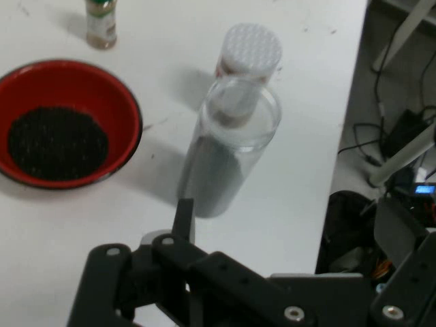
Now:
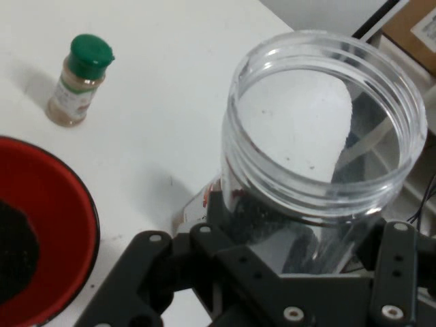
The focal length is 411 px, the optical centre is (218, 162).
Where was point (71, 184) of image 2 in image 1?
[112, 83]
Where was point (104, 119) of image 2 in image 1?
[133, 37]
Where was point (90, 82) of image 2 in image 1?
[108, 4]
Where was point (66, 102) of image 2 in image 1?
[96, 28]
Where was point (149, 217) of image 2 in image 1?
[185, 103]
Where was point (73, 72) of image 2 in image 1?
[93, 1]
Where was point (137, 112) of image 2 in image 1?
[159, 24]
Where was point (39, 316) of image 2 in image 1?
[111, 167]
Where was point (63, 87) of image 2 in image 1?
[90, 16]
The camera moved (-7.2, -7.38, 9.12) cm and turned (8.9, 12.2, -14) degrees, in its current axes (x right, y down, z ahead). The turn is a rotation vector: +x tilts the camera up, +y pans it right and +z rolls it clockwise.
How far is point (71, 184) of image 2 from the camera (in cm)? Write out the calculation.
Match in image 1: (112, 83)
Lens distortion: small
Corrected for the turn = (112, 83) rotated by (-8.9, -12.2, 14) degrees = (33, 108)
Shift in y = 108 - 184 = -76 px
Pixels from centre = 108 - 162 = -54 px
Depth = (focal length × move down - pixels from centre × move ahead) / shift = (411 × (-7.38) - (-54) × 9.12) / (-76) = (-3033.18 - (-492.48)) / (-76) = -2540.7 / (-76) = 33.4 cm
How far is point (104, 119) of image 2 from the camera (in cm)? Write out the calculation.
Match in image 1: (133, 37)
Lens distortion: small
Corrected for the turn = (133, 37) rotated by (-8.9, -12.2, 14) degrees = (69, 71)
Shift in y = 71 - 119 = -48 px
Pixels from centre = 71 - 162 = -91 px
Depth = (focal length × move down - pixels from centre × move ahead) / shift = (411 × (-7.38) - (-91) × 9.12) / (-48) = (-3033.18 - (-829.92)) / (-48) = -2203.26 / (-48) = 45.9 cm
